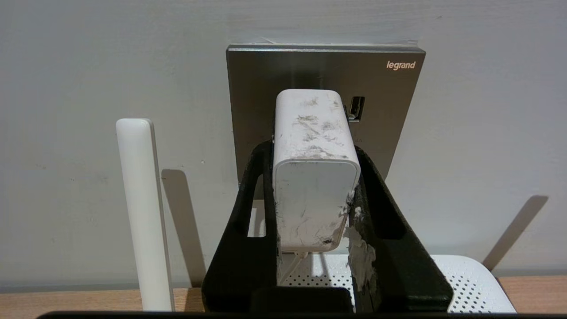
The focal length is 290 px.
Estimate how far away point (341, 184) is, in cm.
10.2
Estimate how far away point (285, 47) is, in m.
0.119
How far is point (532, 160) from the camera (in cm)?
17.1
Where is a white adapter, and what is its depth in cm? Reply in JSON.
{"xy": [316, 173], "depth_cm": 9.8}
